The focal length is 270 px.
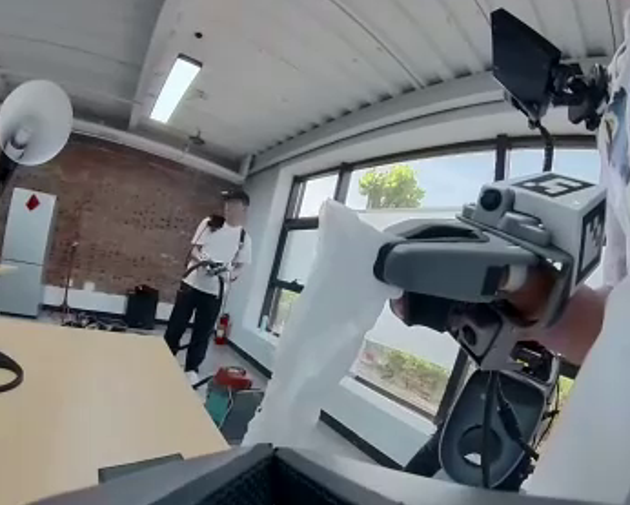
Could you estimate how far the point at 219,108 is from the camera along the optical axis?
295.3cm

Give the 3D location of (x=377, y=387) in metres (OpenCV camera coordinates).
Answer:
(0.569, 1.128, 2.167)

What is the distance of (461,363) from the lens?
178.1 cm

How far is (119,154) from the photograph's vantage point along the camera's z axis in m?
3.247

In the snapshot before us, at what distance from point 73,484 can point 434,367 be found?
219.6 centimetres

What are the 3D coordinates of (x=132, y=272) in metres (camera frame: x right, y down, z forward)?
(-2.552, 0.187, 3.369)

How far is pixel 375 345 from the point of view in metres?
2.304

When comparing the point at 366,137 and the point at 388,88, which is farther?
the point at 366,137

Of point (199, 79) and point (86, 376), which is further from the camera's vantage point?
point (199, 79)

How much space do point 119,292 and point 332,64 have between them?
367.9 centimetres

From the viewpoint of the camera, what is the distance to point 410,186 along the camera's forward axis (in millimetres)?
2602

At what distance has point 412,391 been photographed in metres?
1.968

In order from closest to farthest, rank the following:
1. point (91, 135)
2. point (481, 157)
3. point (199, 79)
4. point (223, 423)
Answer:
point (223, 423), point (481, 157), point (199, 79), point (91, 135)

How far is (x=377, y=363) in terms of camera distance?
88.14 inches

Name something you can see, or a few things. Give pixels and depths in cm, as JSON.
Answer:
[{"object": "tissue", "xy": [317, 316], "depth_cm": 13.6}]

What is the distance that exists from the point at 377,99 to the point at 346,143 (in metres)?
0.539

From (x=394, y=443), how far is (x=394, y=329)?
3.029 feet

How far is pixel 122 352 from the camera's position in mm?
693
